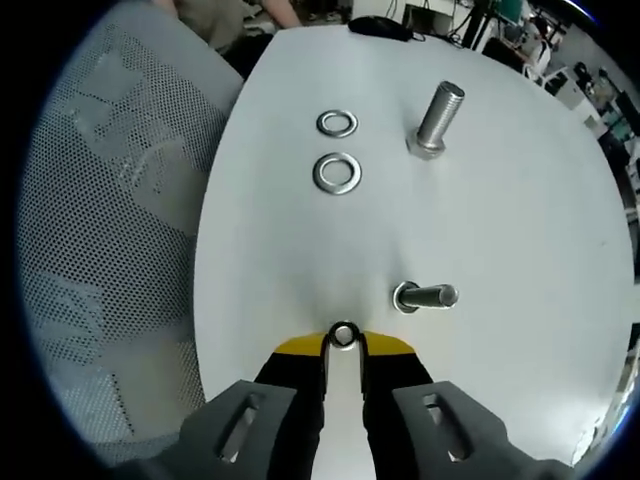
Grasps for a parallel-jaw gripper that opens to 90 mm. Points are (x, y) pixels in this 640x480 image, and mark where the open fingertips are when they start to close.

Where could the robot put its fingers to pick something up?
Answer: [[420, 324], [424, 268]]

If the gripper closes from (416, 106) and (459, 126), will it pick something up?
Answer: Yes

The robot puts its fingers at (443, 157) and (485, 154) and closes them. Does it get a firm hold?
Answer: No

